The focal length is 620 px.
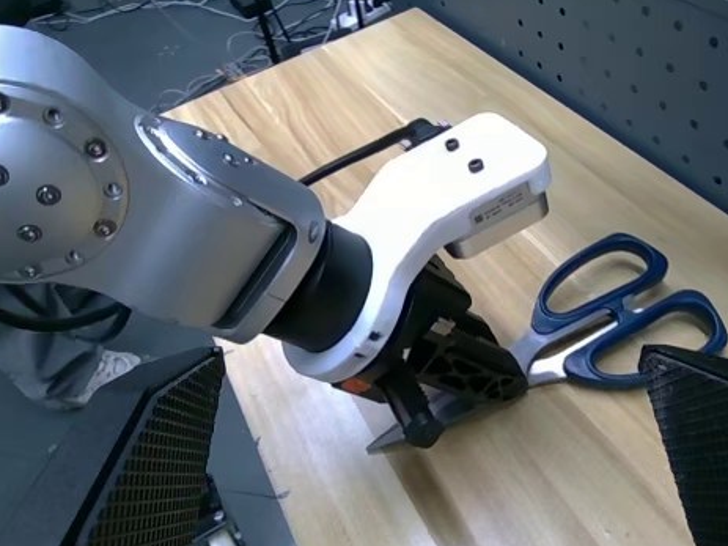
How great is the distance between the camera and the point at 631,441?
0.279m

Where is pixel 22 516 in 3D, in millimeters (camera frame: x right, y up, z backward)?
(-34, -24, -60)

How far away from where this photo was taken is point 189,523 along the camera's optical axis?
3.32 inches

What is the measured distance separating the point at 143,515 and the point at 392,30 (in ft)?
1.890

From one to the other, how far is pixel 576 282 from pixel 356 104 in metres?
0.252

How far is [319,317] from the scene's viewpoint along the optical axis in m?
0.228

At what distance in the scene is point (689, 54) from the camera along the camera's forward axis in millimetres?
347

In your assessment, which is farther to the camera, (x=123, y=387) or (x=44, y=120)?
(x=44, y=120)

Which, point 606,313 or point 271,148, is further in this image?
point 271,148

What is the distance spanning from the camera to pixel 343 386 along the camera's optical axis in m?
0.258

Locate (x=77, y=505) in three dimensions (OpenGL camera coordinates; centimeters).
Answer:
(-2.8, -2.3, -6.0)

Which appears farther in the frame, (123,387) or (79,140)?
(79,140)

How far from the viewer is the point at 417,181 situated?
23.5cm

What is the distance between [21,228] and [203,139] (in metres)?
0.060

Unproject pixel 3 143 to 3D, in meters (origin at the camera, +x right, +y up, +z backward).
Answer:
(-0.090, 0.032, -0.157)

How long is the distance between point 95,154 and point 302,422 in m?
0.191

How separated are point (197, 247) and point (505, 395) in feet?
0.575

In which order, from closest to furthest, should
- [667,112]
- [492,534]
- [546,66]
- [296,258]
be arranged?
1. [296,258]
2. [492,534]
3. [667,112]
4. [546,66]

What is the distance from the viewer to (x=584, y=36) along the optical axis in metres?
0.425

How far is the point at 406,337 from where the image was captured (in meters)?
0.243

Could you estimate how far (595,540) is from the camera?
0.254 meters

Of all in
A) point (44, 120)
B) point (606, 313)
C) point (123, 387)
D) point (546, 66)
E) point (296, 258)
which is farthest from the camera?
point (546, 66)

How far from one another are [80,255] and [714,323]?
0.927 ft
